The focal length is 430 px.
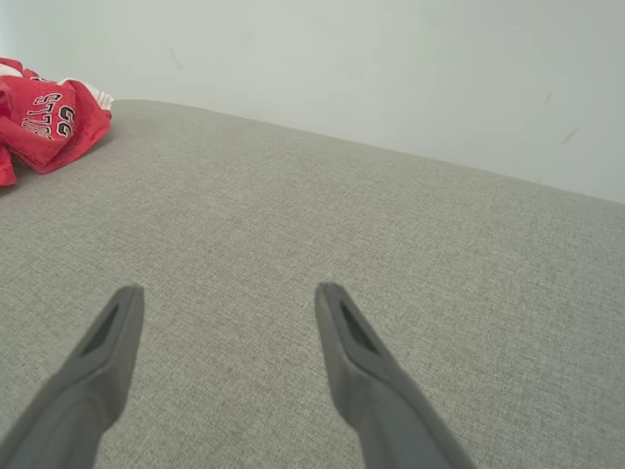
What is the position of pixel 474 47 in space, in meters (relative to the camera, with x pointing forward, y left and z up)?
(0.541, -0.179, 0.208)

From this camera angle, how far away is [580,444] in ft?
0.571

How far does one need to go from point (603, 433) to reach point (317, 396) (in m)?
0.113

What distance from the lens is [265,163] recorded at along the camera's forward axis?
378 millimetres

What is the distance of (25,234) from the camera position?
0.283 metres

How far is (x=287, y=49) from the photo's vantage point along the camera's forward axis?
2.127 ft

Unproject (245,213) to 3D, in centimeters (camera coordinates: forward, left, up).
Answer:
(30.2, 4.7, 1.5)

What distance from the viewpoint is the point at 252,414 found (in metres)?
0.178

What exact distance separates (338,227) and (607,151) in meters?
0.386

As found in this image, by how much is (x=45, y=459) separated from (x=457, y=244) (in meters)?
0.260

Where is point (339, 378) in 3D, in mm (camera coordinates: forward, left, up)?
(88, -6, -30)

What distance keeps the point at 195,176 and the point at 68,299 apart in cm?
15.4

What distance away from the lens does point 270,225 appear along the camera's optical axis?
0.955 feet

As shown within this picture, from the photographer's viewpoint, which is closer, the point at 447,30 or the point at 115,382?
the point at 115,382

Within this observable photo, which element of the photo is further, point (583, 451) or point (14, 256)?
point (14, 256)

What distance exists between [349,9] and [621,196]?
1.260 feet

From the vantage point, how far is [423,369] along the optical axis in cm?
19.9

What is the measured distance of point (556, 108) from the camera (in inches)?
20.78

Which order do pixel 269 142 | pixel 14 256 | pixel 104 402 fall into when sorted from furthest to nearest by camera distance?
pixel 269 142
pixel 14 256
pixel 104 402

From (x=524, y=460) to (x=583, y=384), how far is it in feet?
0.169

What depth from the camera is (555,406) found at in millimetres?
188

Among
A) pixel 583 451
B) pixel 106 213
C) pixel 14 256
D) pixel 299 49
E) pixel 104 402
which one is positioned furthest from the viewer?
pixel 299 49
